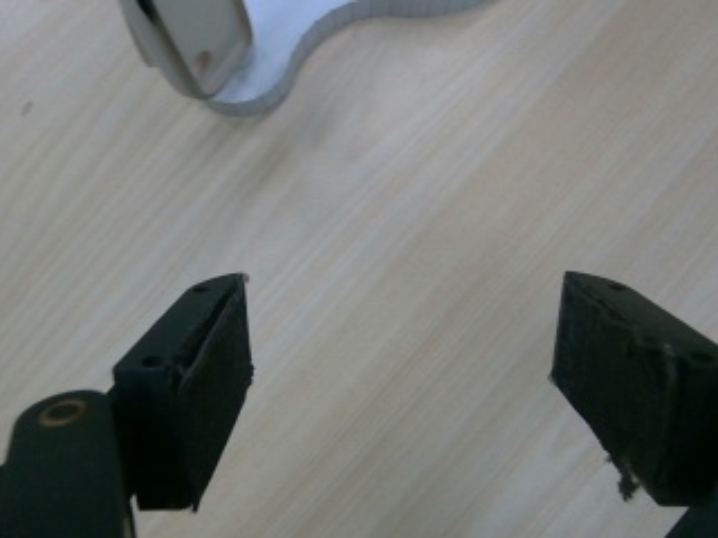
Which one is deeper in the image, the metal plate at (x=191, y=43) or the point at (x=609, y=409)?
The metal plate at (x=191, y=43)

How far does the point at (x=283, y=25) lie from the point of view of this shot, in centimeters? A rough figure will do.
25 centimeters

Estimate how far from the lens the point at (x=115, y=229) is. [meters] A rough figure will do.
0.26 meters

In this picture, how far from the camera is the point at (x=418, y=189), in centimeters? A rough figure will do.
25 centimeters

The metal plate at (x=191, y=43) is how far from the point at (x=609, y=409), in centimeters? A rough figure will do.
20 centimeters

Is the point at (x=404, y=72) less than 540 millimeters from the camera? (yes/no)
Yes

